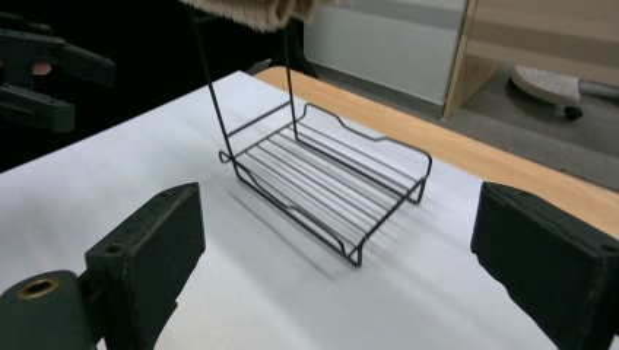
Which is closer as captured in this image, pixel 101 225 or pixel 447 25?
pixel 101 225

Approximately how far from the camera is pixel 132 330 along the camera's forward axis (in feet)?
0.209

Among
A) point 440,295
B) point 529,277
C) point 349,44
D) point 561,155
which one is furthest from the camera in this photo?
point 349,44

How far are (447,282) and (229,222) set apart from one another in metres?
0.229

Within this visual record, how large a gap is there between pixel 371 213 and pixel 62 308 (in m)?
0.316

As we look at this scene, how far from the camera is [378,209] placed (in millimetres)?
353

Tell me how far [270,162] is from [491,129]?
135.9 centimetres

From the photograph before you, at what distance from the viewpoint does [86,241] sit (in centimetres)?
35.0

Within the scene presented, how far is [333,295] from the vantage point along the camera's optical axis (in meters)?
0.283

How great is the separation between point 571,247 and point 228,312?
0.885 feet

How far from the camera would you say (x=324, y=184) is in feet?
1.277

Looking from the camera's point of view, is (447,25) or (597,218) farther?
(447,25)

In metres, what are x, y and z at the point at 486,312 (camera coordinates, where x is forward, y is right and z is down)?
(0.262, 0.148, 0.115)

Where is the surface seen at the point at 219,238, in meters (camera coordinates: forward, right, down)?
(0.340, -0.096, 0.068)

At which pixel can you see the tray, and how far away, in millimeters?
(329, 181), 392 millimeters

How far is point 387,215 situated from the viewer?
0.961 ft

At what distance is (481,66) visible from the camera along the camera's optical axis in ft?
5.026

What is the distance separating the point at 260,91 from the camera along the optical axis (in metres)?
0.578
